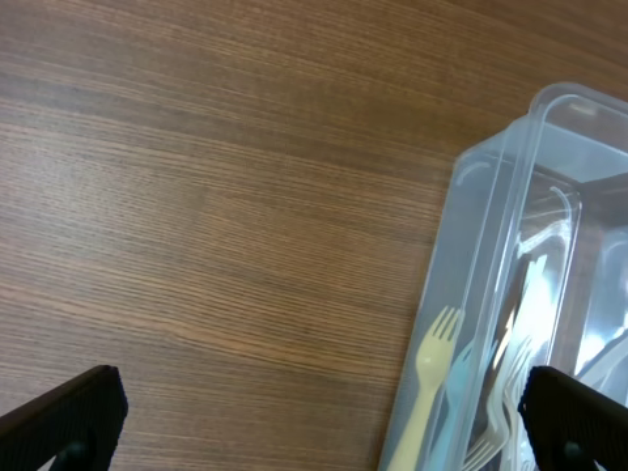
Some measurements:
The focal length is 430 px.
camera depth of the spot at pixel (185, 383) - 27.0 centimetres
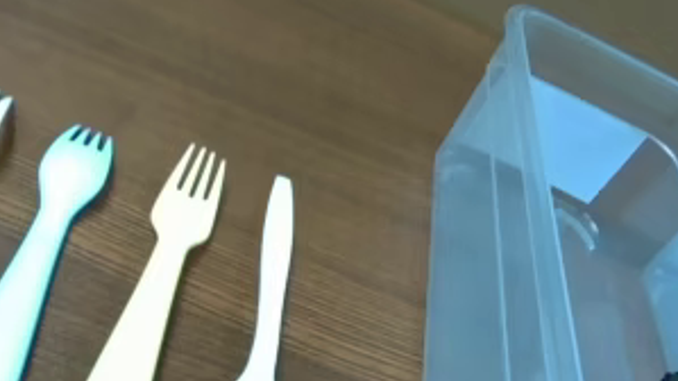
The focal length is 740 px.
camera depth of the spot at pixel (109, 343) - 25.2 centimetres
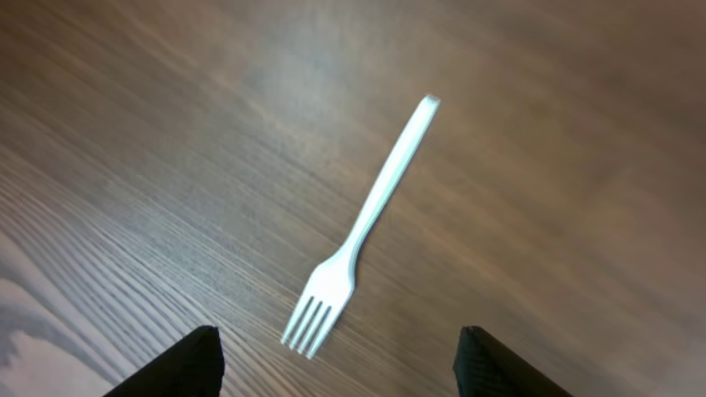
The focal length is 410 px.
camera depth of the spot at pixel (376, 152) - 24.9 centimetres
